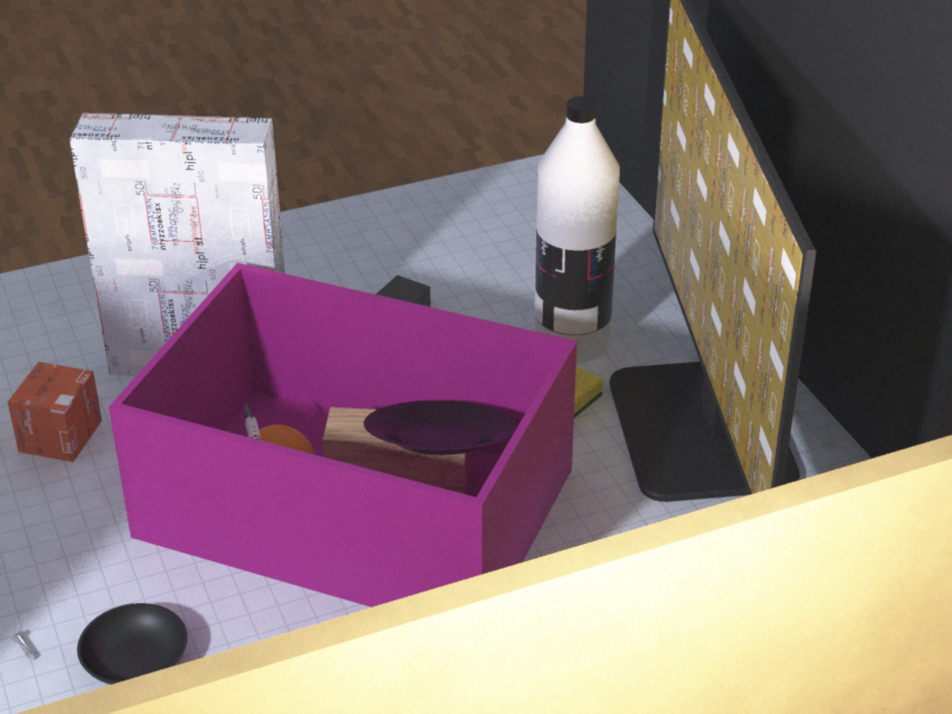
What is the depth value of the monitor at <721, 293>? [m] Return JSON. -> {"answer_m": 1.71}
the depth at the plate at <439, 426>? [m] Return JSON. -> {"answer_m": 1.75}
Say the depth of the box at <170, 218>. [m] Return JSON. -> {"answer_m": 1.82}
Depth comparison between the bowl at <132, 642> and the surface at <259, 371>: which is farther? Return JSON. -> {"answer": "surface at <259, 371>"}
